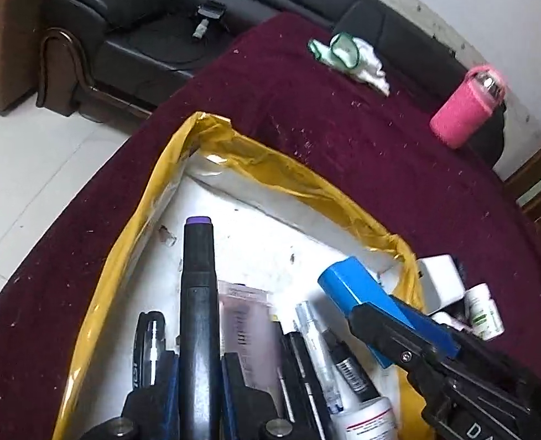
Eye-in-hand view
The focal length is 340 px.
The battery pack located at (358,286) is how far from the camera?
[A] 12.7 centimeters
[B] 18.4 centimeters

[B] 18.4 centimeters

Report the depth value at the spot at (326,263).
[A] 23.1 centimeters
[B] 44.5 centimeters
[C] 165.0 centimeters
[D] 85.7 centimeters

[A] 23.1 centimeters

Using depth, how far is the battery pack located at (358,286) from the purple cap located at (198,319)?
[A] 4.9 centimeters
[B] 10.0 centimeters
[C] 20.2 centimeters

[B] 10.0 centimeters

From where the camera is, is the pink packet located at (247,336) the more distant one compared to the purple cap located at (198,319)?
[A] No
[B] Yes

[B] Yes

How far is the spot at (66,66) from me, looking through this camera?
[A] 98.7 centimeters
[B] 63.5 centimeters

[A] 98.7 centimeters

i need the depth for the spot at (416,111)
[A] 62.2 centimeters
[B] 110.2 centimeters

[A] 62.2 centimeters

